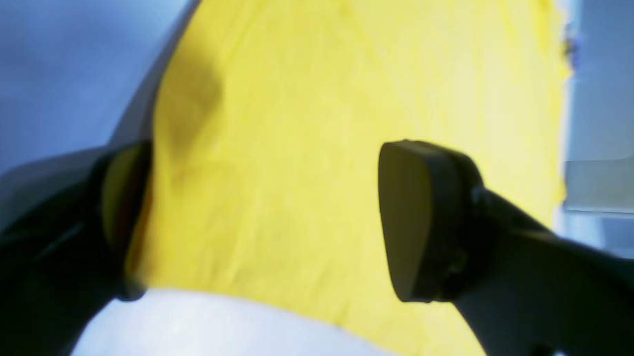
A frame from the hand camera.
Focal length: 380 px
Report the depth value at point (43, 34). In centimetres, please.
Around 8.3 cm

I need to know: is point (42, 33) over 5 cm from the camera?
Yes

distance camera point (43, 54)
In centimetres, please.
Around 8.4 cm

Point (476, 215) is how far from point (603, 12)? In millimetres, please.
Around 695 mm

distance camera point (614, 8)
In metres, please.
Around 0.596 m

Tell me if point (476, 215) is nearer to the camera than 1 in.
No

